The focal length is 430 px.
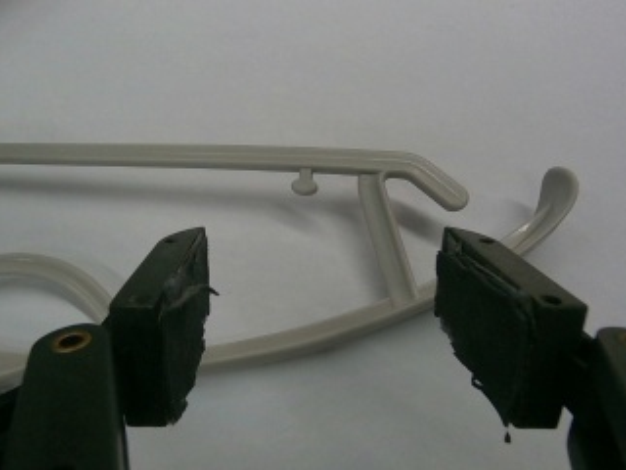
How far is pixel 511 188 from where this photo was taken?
187mm

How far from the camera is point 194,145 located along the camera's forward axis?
21.5 cm

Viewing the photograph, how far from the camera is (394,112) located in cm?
21.3

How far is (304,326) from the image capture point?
166mm

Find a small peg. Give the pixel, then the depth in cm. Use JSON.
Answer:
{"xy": [304, 183], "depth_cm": 19.4}

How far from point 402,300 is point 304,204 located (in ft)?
0.20

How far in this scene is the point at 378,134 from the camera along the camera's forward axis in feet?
0.68

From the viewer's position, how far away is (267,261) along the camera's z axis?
181mm

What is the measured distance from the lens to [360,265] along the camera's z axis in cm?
17.7

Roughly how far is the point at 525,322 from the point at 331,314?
101mm

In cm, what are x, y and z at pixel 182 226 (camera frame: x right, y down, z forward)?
(-6.0, -0.4, 19.3)

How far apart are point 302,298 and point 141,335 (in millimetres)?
107

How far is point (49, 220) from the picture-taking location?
0.20 metres

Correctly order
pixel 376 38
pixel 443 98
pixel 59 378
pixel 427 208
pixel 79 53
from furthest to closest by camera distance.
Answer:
1. pixel 79 53
2. pixel 376 38
3. pixel 443 98
4. pixel 427 208
5. pixel 59 378

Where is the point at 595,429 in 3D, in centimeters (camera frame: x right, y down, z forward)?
(4.2, 2.9, 6.6)

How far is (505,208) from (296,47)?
144 mm

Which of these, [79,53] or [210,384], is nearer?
[210,384]

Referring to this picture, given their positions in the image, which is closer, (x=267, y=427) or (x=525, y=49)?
(x=267, y=427)
